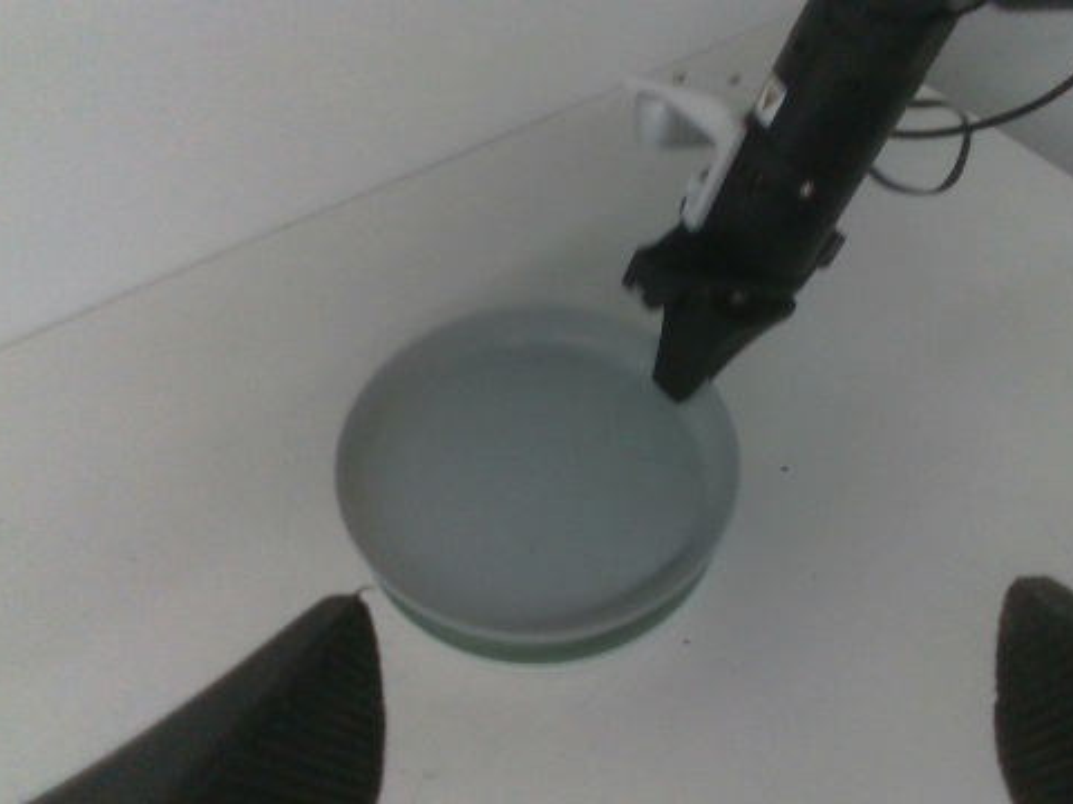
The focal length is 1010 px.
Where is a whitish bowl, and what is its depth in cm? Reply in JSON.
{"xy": [524, 483], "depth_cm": 51.2}
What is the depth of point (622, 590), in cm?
49.2
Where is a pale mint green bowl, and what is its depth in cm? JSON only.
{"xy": [544, 644], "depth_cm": 47.5}
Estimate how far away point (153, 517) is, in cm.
53.9
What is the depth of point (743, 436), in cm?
59.5
